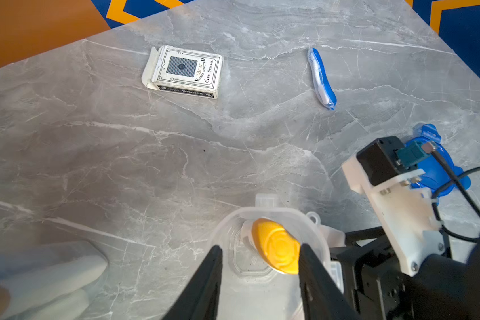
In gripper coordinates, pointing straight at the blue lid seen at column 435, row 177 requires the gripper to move down.
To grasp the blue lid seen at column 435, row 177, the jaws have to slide right.
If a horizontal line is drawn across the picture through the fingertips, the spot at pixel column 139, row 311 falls below it.
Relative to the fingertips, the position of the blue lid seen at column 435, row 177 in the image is higher.
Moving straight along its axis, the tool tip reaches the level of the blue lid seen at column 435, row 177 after 0.17 m.
